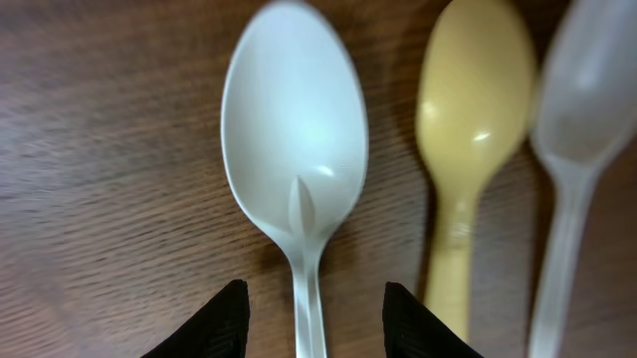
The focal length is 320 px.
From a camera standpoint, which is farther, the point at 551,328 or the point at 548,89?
the point at 551,328

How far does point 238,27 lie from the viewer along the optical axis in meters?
0.084

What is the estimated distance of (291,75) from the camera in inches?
3.27

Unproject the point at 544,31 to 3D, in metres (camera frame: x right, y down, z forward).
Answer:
(0.067, -0.043, 0.094)

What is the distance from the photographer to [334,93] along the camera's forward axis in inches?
3.38

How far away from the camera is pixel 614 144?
0.337 feet

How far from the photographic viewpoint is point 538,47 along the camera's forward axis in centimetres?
9.5

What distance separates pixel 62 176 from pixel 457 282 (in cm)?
12.7

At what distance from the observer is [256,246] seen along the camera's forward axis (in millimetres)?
102

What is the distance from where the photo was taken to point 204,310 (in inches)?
2.83

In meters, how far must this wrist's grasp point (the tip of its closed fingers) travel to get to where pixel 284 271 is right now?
0.016

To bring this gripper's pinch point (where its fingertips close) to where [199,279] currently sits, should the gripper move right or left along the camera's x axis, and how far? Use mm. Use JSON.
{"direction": "left", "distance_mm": 37}

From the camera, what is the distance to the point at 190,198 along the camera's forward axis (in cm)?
9.5

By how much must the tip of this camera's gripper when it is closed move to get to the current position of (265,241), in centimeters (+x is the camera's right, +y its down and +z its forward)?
(-1.6, -1.5, 0.7)

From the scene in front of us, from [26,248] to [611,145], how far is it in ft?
0.598

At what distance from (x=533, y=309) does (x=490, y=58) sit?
10.0 centimetres

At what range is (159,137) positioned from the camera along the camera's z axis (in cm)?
8.9

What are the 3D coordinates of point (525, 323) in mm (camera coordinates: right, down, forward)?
(83, 58, 126)

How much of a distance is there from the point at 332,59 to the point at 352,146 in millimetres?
24

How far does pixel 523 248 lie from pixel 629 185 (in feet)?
0.141

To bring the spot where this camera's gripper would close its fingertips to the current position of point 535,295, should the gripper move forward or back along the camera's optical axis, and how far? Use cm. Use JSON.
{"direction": "forward", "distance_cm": 2.8}

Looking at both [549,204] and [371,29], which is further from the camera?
[549,204]

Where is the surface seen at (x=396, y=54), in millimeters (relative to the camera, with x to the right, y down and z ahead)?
(23, -35, 90)
